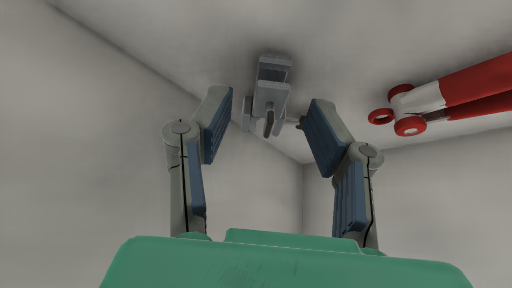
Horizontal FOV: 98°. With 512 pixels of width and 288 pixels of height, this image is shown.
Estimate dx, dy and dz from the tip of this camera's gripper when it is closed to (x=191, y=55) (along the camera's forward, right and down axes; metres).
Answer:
(0.005, -0.046, -0.038)

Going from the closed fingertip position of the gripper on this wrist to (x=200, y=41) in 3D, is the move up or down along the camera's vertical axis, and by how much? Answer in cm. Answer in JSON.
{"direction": "up", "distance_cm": 4.1}

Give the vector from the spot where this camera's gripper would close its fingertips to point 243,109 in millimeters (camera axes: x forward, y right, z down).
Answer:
(28, -17, -9)

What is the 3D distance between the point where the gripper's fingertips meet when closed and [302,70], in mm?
37

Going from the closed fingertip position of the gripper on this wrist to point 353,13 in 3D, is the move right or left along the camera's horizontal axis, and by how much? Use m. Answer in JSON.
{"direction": "right", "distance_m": 0.036}

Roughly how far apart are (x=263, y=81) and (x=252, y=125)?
6.2 centimetres

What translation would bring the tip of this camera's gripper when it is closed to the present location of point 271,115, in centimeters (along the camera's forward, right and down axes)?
(-1.6, 0.0, 0.0)

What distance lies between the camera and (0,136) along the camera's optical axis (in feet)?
0.280

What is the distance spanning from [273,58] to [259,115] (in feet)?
0.110

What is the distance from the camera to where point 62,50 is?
0.107 metres

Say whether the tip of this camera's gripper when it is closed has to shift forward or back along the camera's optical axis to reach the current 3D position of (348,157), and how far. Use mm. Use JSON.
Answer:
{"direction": "back", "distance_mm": 29}

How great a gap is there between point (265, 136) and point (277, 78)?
39mm

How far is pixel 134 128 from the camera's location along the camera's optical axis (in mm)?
125

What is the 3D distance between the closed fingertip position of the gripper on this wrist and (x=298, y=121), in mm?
48

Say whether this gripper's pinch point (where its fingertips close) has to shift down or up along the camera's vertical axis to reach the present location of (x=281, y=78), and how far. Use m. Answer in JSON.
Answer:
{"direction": "up", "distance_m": 0.025}

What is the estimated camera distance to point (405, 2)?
9.4 centimetres

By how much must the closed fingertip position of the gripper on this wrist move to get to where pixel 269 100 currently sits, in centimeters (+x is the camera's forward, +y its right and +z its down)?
(-0.5, -0.1, -0.9)

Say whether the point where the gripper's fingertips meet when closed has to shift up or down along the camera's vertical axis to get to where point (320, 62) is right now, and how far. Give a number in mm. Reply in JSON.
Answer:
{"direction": "up", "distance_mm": 32}

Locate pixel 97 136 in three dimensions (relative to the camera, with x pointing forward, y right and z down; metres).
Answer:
(0.111, -0.079, -0.004)

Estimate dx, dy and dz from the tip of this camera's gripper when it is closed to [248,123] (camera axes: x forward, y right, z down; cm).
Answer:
(3.6, -1.3, 0.0)
